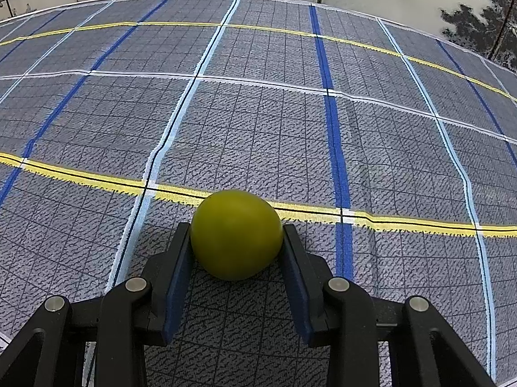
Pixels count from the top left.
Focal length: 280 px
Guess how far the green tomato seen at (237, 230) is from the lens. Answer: Approximately 3.8 in.
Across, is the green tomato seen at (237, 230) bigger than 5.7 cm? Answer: no
